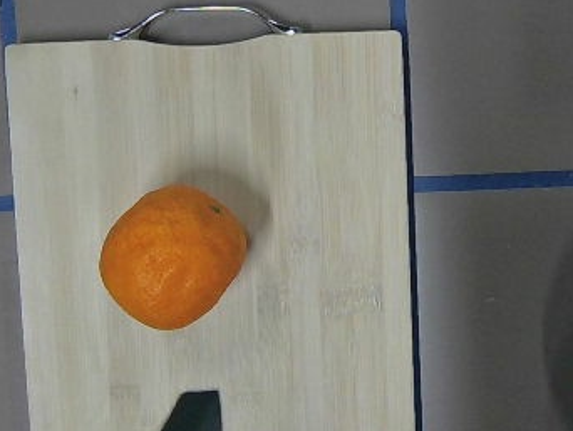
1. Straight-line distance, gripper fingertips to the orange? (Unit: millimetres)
~293 millimetres
